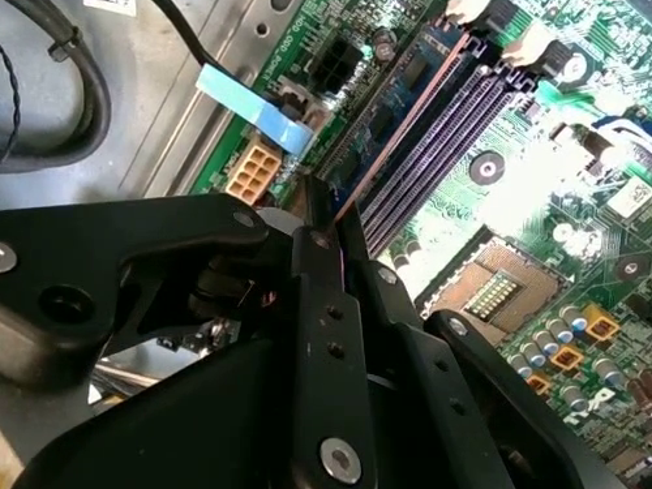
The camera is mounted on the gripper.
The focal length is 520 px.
Report the depth value at point 38,138. Roughly is fine. -> 0.17 metres
what is distance of point 640,154 to the camera
Roughly is fine. -> 0.18 metres
Next, the distance between point 258,141 and point 88,377. Roughly is fine. -> 0.10 metres
Which object lies further away from the lens, point 517,183 or point 468,21? -> point 517,183
